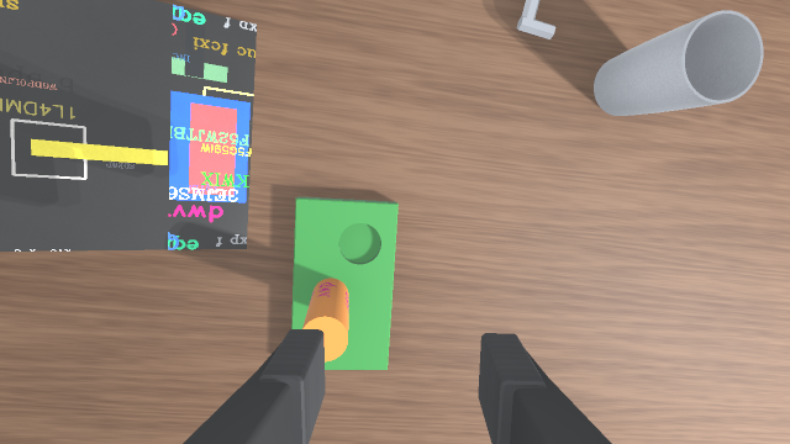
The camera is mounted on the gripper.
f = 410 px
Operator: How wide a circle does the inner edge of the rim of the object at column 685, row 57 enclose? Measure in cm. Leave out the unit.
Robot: 3
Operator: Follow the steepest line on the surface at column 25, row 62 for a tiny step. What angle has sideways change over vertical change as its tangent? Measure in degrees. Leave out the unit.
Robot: 68
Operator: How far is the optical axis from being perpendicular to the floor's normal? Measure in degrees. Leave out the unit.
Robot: 80
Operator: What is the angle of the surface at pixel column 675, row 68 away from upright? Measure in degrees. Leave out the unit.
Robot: 1
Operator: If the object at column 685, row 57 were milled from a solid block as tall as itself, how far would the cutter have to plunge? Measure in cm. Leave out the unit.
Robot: 5
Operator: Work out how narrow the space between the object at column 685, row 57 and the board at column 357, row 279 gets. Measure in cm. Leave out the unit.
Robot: 11
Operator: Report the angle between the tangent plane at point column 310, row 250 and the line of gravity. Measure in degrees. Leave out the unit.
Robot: 90
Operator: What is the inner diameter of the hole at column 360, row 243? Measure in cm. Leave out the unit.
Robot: 2
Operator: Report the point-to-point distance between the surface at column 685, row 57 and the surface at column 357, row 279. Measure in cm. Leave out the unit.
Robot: 18
